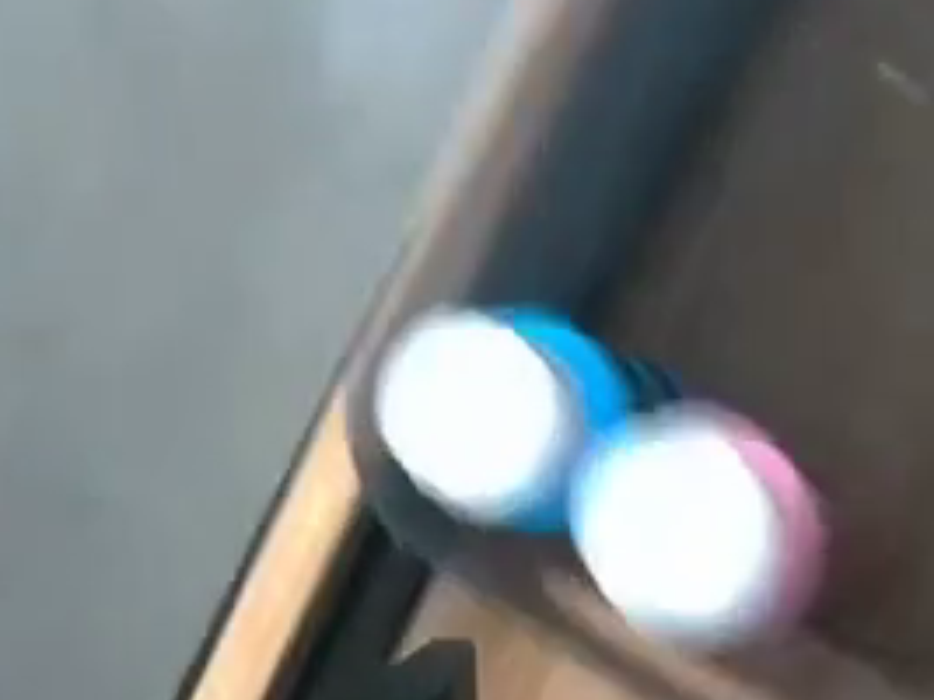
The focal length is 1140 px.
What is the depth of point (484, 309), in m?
0.236
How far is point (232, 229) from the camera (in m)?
1.249
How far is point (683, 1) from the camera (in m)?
0.235
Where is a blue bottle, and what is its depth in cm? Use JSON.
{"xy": [505, 418], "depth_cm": 15.8}
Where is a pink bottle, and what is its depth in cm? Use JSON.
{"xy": [694, 519], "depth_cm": 15.1}
